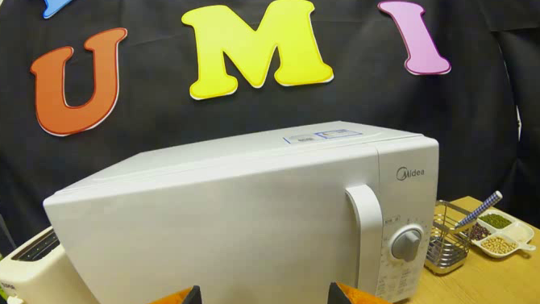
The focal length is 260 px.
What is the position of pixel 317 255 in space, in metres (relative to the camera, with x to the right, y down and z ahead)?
(0.043, 0.104, 0.210)

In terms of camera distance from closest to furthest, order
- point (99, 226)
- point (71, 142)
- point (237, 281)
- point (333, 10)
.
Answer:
point (99, 226), point (237, 281), point (71, 142), point (333, 10)

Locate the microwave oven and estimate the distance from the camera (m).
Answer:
[247,224], 0.198 m

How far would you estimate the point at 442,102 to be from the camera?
2.019 ft

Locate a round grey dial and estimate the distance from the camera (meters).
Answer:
(407, 243), 0.213 meters

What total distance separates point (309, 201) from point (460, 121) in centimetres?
71.8

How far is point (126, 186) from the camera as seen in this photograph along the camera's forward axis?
18.4 cm

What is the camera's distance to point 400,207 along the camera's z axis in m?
0.21

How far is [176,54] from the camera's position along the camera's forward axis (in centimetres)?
53.9

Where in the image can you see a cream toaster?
(42, 285)

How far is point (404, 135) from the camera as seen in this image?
0.773 ft

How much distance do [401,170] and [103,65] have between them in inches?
25.51

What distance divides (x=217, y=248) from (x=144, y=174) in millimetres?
101

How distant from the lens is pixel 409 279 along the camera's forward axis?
0.753 ft

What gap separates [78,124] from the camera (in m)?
0.49

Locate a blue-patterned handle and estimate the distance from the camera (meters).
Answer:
(478, 211), 0.281 meters

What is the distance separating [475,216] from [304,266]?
287mm

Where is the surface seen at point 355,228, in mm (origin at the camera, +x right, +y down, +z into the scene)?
(76, 76, 211)

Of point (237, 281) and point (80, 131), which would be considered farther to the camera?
point (80, 131)

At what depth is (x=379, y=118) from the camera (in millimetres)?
606
